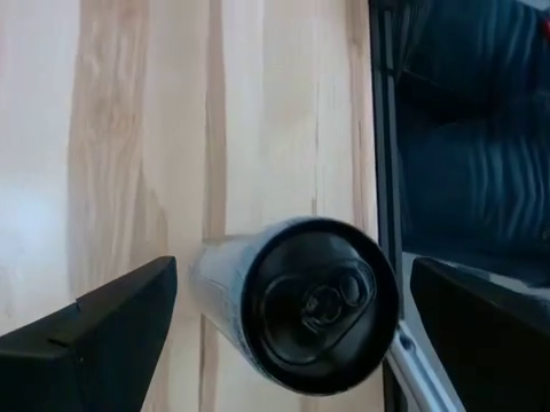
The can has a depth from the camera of 11.5 centimetres.
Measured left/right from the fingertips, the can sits 0.1 centimetres to the right.
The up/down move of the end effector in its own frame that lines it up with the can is 0.6 centimetres down.
